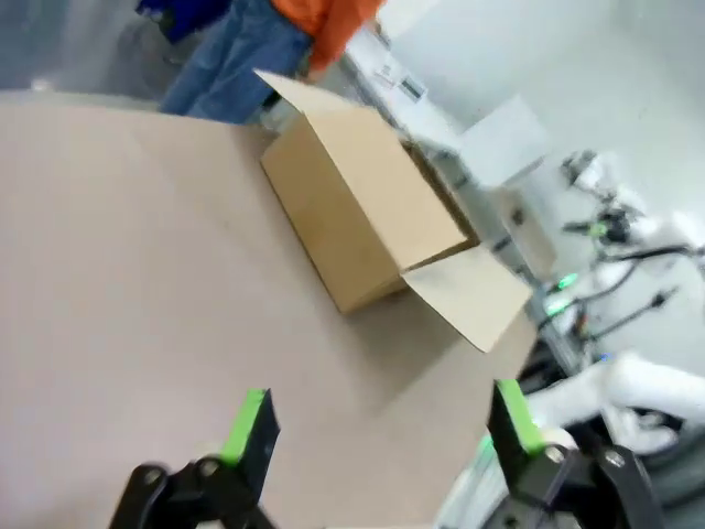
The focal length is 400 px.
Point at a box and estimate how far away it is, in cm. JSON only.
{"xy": [378, 234], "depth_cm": 45.0}
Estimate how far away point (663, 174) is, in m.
2.326
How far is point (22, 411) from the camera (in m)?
0.200
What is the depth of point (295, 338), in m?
0.429
